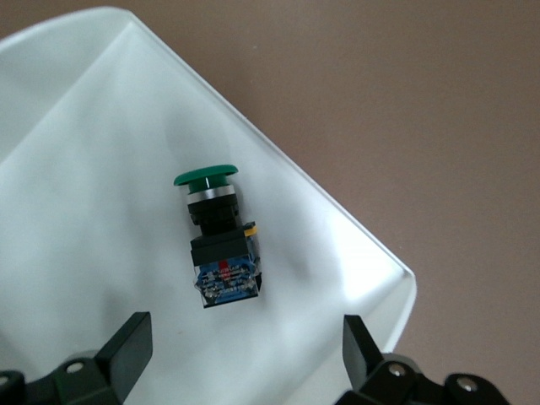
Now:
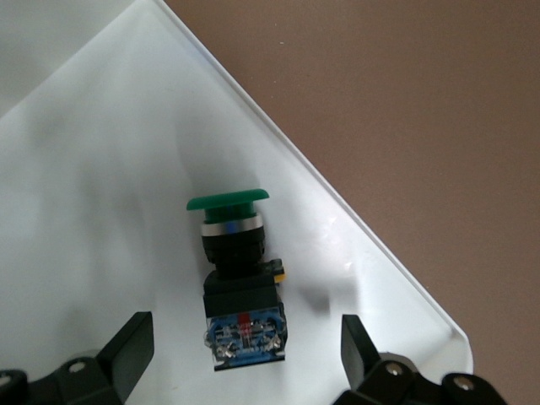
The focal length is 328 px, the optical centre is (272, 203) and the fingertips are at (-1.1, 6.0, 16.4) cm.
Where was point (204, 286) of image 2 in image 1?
[191, 242]
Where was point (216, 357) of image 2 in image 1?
[204, 297]
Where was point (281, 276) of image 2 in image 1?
[250, 230]
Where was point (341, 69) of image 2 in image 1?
[308, 65]
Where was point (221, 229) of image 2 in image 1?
[200, 196]
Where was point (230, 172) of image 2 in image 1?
[210, 155]
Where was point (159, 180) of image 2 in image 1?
[154, 168]
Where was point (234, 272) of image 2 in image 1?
[213, 229]
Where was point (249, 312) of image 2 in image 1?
[227, 260]
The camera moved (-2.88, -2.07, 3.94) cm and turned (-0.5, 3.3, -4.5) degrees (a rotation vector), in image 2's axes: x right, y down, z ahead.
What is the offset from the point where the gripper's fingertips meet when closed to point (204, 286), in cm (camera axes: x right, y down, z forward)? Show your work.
In image 1: (191, 242)
Lens distortion: small
Without the rotation = (191, 242) rotated by (0.5, -3.3, 4.5) degrees = (168, 232)
Shift in y = 232 - 286 = -54 px
Pixels from centre = 232 - 203 = 29 px
Depth = (focal length × move down - pixels from centre × move ahead) / shift = (328 × (-2.07) - 29 × 3.94) / (-54) = (-678.96 - 114.26) / (-54) = -793.22 / (-54) = 14.7 cm
Right of the camera = (x - centre x) × depth / focal length = (204 - 272) × 14.7 / 328 = -3.0 cm
Down from the camera = (y - centre y) × depth / focal length = (286 - 203) × 14.7 / 328 = 3.7 cm
Offset = (right, down, depth) - fingertips = (-3.0, 3.7, 14.7) - (-1.1, 6.0, 16.4) = (-1.9, -2.3, -1.7) cm
Is that point where the fingertips would close? no
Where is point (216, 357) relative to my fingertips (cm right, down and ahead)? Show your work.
In image 1: (204, 297)
Lens distortion: small
Without the rotation = (204, 297) rotated by (0.5, -3.3, 4.5) degrees = (177, 289)
Shift in y = 289 - 357 = -68 px
Pixels from centre = 289 - 203 = 86 px
Depth = (focal length × move down - pixels from centre × move ahead) / shift = (328 × (-2.07) - 86 × 3.94) / (-68) = (-678.96 - 338.84) / (-68) = -1017.8 / (-68) = 15.0 cm
Right of the camera = (x - centre x) × depth / focal length = (216 - 272) × 15.0 / 328 = -2.6 cm
Down from the camera = (y - centre y) × depth / focal length = (357 - 203) × 15.0 / 328 = 7.0 cm
Offset = (right, down, depth) - fingertips = (-2.6, 7.0, 15.0) - (-1.1, 6.0, 16.4) = (-1.5, 1.0, -1.4) cm
Is that point where the fingertips would close? yes
